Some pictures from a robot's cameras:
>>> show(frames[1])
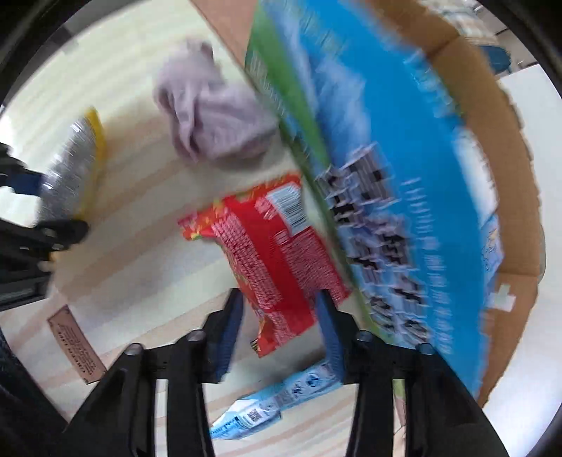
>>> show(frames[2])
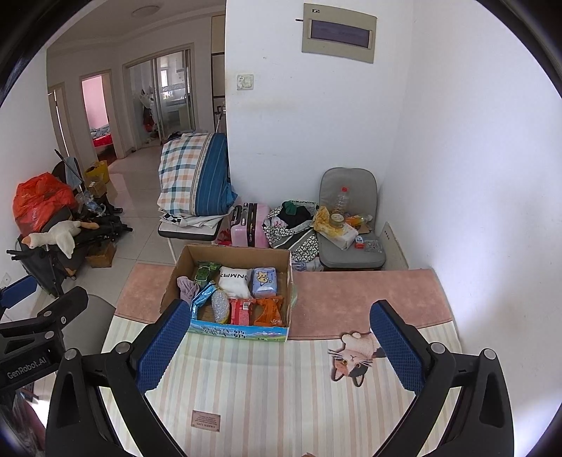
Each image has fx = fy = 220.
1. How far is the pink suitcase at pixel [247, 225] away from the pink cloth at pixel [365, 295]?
31.3 inches
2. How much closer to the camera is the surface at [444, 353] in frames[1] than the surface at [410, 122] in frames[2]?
31.3 inches
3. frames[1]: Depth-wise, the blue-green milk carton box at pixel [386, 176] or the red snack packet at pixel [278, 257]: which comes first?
the blue-green milk carton box
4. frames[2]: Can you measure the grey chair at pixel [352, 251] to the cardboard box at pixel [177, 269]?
37.3 inches
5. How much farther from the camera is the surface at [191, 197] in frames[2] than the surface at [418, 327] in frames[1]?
45.4 inches
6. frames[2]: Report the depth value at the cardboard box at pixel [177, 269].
23.5 inches
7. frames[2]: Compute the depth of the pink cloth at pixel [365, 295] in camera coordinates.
26.5 inches
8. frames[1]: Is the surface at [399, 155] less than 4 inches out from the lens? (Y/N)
Y
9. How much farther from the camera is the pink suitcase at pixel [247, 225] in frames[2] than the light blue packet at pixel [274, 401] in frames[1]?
44.5 inches
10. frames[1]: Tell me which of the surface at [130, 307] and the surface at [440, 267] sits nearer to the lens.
the surface at [440, 267]
